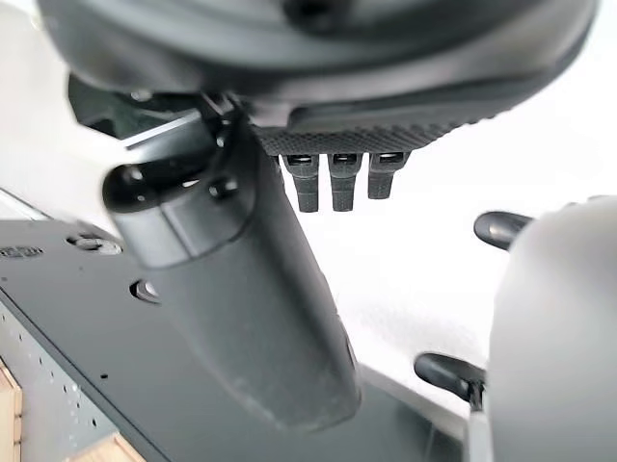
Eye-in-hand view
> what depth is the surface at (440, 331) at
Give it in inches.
22.8 in.
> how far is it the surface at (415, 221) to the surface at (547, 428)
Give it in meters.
0.472 m.
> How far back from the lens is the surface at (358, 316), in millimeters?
655 mm.
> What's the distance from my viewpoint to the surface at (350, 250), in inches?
25.6 in.
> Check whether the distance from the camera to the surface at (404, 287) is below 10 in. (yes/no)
No.
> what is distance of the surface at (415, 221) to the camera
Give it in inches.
23.0 in.
